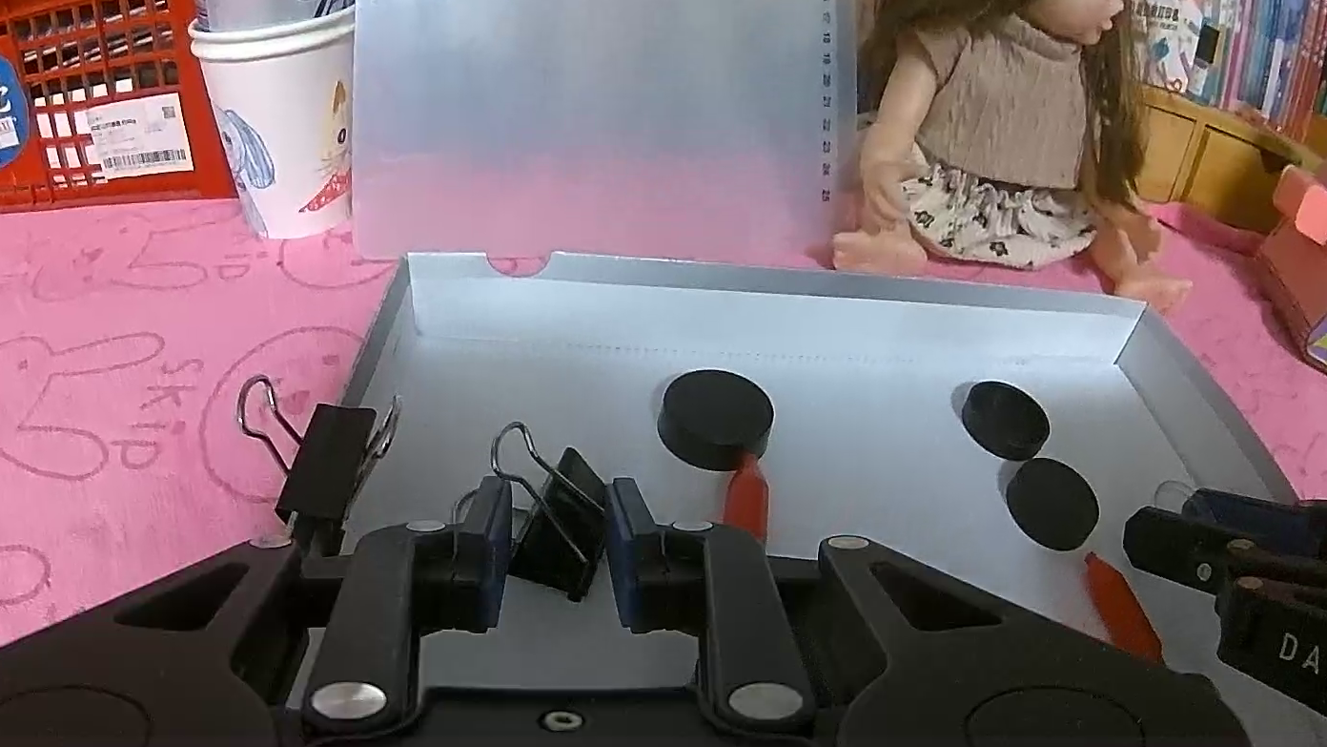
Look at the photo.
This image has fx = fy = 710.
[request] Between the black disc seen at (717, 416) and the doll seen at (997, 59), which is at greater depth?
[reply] doll
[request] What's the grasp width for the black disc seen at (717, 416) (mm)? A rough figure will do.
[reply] 33
